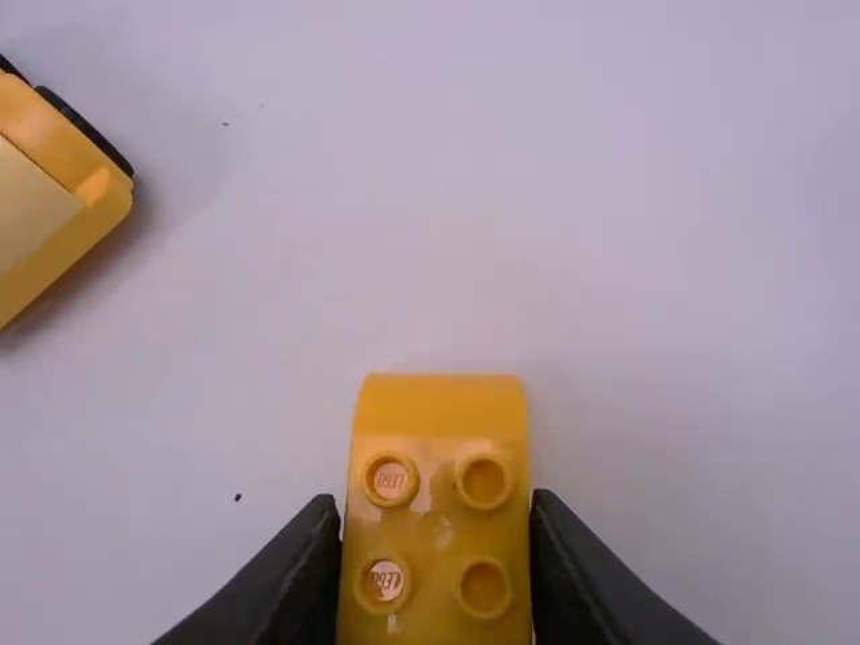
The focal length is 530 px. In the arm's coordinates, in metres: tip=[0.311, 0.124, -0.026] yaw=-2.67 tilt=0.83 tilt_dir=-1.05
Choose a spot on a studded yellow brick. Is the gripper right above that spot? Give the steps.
Studded yellow brick: at (437, 526)
Going straight down, the gripper lands at: (435, 521)
Error right in the picture ≈ 0.001 m
Error up in the picture ≈ 0.000 m
Picture right, in the arm's axes = (cos(yaw), sin(yaw)) = (cos(-2.67), sin(-2.67)) = (-0.891, -0.454)
Picture up, in the arm's axes = (-sin(yaw), cos(yaw)) = (0.454, -0.891)
Move = error right × picture right + error up × picture up = 0.001 × (-0.891, -0.454) + 0.000 × (0.454, -0.891) = (-0.001, 0.000) m
Target = tip + move = (0.311, 0.124) + (-0.001, 0.000) = (0.310, 0.124) m
Length of the move = √((-0.001)² + 0.000²) = 0.001 m
Lined up (within 0.02 m)? 0.001 < 0.02, so yes
